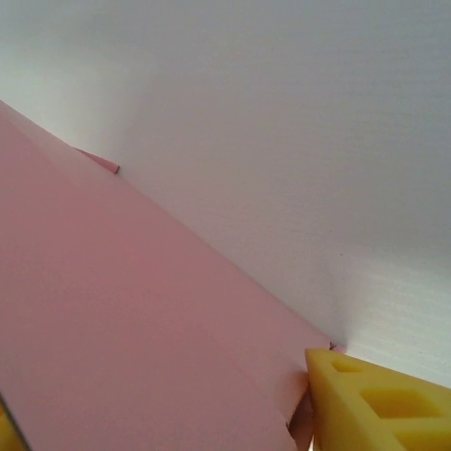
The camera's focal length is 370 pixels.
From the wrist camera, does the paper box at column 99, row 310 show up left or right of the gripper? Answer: left
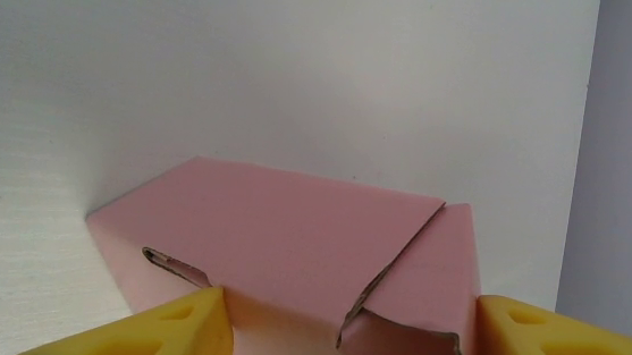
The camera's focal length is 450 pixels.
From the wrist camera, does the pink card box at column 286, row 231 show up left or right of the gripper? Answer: left
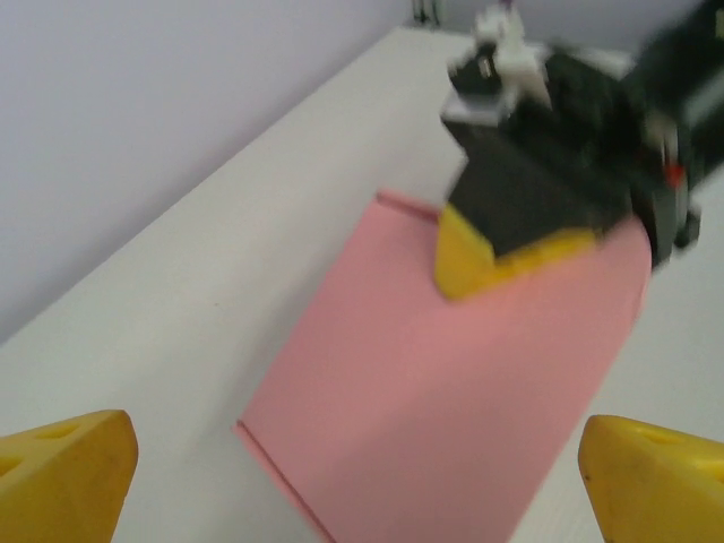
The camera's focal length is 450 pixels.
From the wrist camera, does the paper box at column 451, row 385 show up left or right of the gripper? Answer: right
